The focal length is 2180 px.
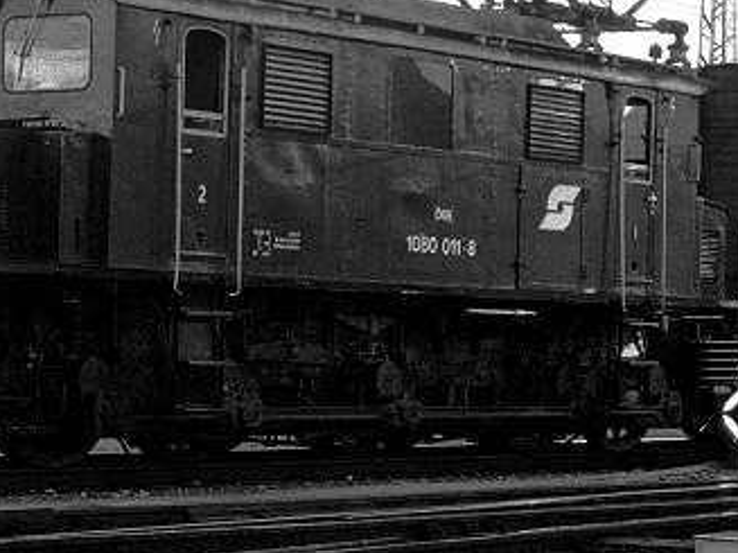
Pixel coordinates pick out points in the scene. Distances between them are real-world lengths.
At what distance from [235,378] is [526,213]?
361 cm

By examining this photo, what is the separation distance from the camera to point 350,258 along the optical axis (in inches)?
697

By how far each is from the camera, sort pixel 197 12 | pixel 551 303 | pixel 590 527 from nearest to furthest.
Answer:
pixel 590 527
pixel 197 12
pixel 551 303

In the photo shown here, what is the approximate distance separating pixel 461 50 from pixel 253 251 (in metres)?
2.91

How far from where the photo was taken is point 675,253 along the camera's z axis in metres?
21.3

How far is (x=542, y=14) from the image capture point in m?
20.5

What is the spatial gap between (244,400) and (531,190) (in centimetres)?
378

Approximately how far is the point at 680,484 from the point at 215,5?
5247 mm

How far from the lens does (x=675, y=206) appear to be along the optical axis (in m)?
21.3

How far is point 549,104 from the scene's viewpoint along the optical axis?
19603 mm

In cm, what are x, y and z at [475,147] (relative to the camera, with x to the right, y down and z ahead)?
(92, -111, 1882)

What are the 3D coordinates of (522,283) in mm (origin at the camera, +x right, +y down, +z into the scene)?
(1364, 60, 19339)

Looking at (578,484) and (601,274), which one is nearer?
(578,484)

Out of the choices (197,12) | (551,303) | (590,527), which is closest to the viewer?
(590,527)

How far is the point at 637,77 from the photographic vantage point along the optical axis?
20.7m

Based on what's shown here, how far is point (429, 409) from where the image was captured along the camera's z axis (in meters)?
18.7

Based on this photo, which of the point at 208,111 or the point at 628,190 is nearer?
the point at 208,111

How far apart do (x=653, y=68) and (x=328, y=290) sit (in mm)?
5048

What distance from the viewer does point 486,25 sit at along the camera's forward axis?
63.0 feet

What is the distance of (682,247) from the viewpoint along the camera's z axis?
21.4m

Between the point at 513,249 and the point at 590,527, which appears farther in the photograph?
the point at 513,249

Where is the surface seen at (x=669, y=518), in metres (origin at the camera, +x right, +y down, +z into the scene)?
(1.95, 1.57, 14.13)

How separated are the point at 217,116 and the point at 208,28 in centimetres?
67
